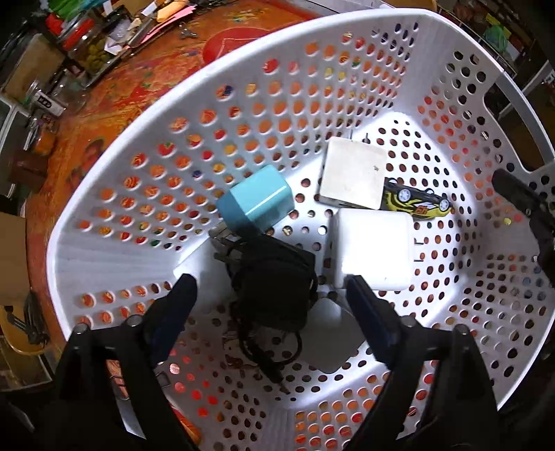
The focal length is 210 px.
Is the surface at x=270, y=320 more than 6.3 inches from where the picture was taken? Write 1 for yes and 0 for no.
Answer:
0
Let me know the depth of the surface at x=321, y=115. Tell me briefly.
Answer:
Maybe 5.4 inches.
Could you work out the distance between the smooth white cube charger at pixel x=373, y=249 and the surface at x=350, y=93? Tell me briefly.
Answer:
Close to 4.6 inches.
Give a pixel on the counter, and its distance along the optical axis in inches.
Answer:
x=145, y=90, 9.9 inches
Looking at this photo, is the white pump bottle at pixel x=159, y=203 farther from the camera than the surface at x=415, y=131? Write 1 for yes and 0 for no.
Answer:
There isn't a white pump bottle in this view.
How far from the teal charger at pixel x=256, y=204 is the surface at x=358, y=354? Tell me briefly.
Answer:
Looks like 6.3 inches.
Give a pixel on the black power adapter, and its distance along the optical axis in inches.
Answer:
x=274, y=280, 5.2 inches
